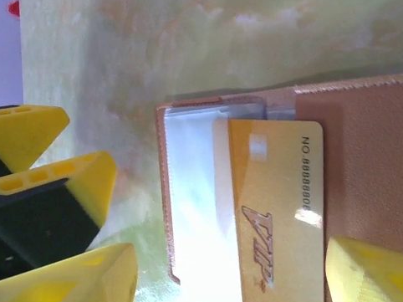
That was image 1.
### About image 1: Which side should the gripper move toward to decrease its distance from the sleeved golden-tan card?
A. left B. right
B. right

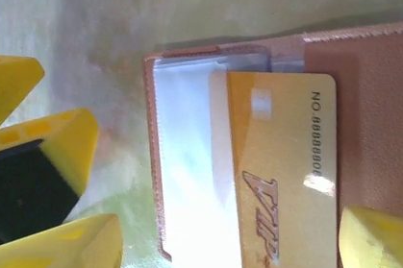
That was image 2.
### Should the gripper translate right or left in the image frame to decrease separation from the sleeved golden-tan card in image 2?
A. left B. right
B. right

